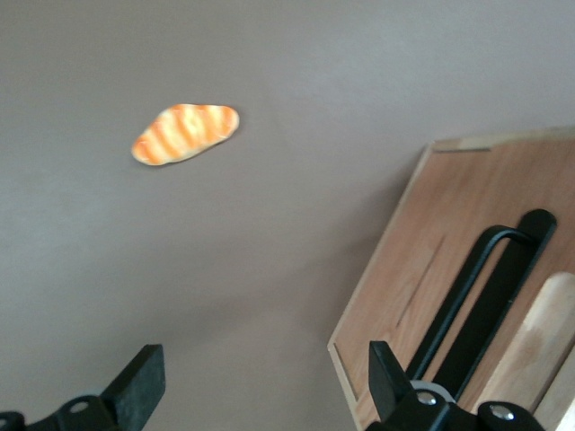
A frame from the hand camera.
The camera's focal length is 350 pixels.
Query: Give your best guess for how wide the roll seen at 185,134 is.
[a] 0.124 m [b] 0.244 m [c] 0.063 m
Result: c
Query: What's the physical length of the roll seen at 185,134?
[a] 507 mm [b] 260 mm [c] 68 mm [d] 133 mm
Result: d
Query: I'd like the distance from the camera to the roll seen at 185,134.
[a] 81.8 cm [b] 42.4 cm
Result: b
